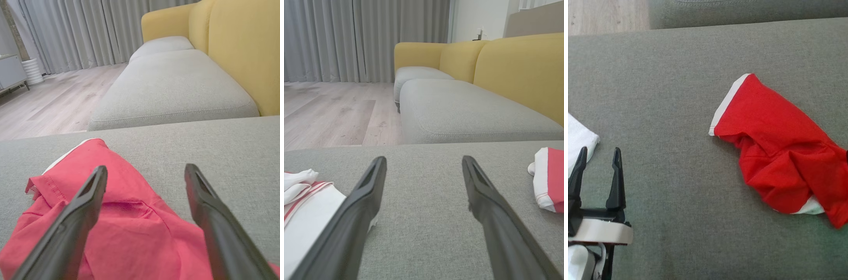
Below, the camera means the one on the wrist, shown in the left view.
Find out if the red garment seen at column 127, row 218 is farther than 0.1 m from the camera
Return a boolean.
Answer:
True
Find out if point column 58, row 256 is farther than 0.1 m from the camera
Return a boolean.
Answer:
False
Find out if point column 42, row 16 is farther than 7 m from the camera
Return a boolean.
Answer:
False
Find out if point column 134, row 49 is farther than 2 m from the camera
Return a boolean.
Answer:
True
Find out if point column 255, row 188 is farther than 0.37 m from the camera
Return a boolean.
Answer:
False
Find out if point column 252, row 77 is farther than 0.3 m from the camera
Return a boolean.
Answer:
True
